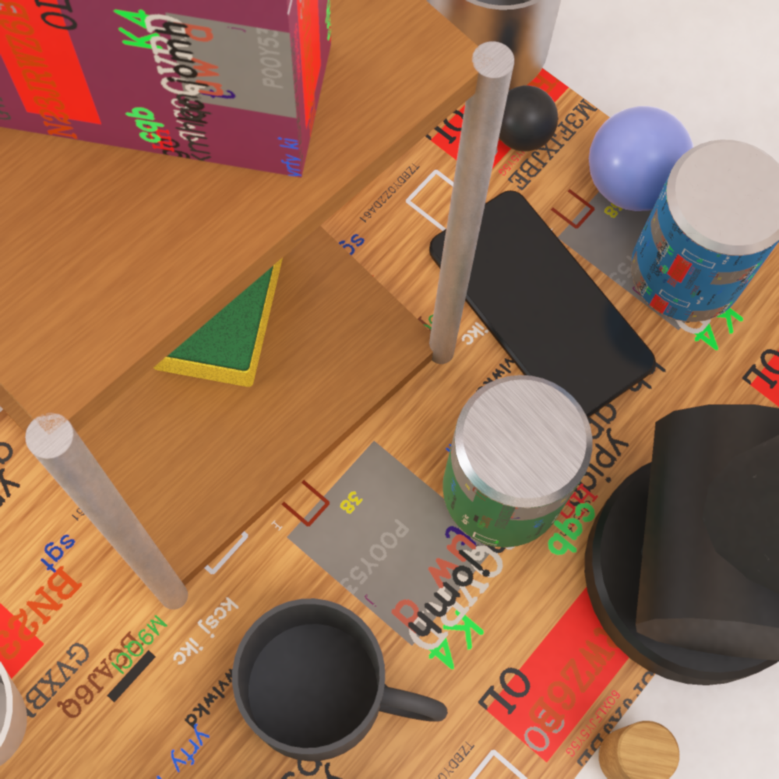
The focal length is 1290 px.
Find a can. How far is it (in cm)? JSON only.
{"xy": [708, 230], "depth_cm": 72.8}
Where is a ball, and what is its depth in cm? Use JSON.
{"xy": [636, 155], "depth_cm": 79.7}
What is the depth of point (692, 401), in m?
0.81
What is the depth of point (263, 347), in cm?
80.0
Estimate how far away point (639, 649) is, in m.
0.73
